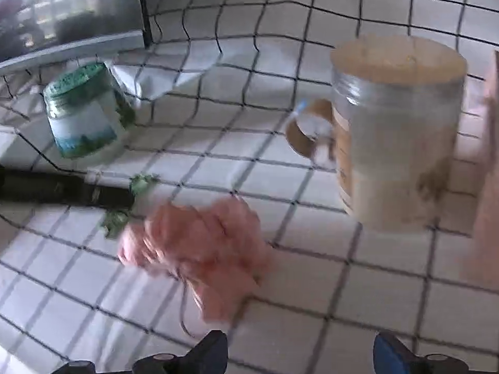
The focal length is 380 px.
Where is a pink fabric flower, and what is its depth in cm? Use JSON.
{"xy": [214, 247], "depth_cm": 19.4}
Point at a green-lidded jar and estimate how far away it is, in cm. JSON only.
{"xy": [91, 117], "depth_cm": 28.5}
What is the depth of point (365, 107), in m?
0.178
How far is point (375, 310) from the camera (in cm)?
20.1
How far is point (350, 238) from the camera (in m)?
0.236
